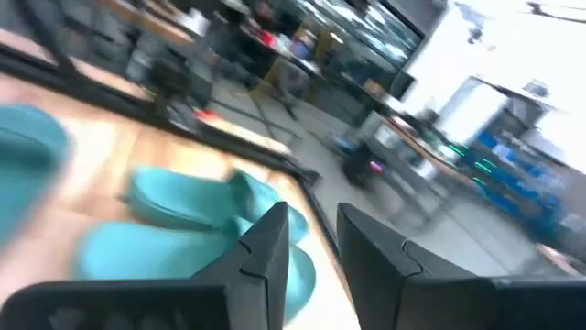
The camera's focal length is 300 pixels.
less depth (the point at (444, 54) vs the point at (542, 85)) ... The point at (542, 85).
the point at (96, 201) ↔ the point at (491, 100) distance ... 464 centimetres.
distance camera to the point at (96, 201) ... 38 centimetres.
